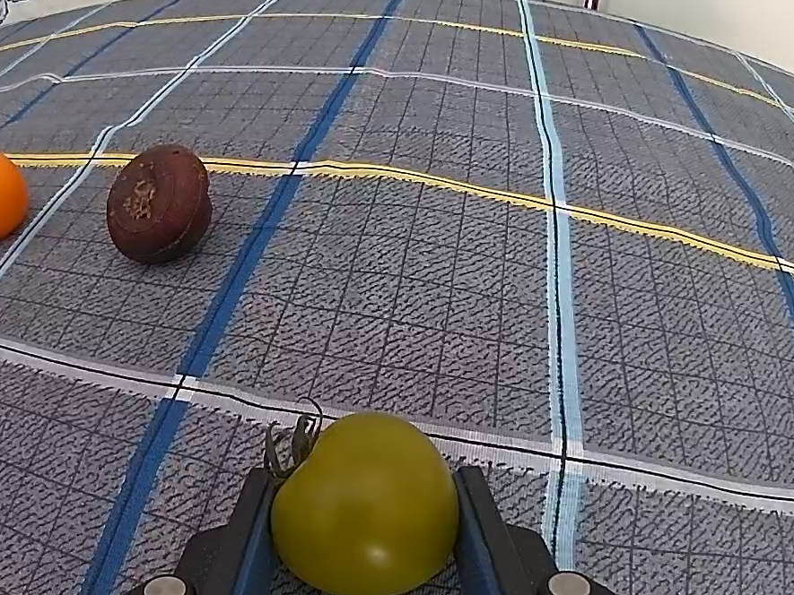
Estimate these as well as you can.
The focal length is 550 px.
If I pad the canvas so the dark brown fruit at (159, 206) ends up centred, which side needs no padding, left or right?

Right.

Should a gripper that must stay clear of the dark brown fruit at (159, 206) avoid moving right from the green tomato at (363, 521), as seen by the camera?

No.

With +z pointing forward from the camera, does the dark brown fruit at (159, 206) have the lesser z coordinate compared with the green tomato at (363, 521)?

No.

